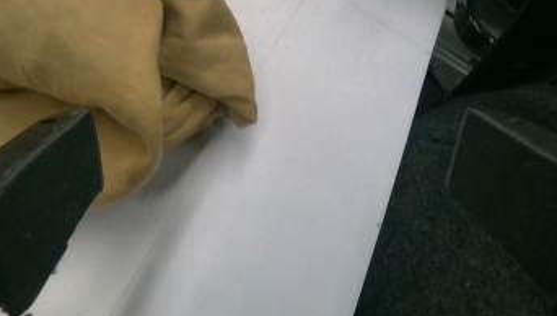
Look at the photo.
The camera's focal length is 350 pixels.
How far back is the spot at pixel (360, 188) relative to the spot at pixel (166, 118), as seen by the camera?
6.5 cm.
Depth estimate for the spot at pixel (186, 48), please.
14.3 cm.
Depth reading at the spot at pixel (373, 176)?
22.8 cm.
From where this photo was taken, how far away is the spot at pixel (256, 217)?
19.3 cm.
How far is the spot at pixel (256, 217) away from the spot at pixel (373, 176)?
8.2 cm.
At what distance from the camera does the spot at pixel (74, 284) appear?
15.3 cm.
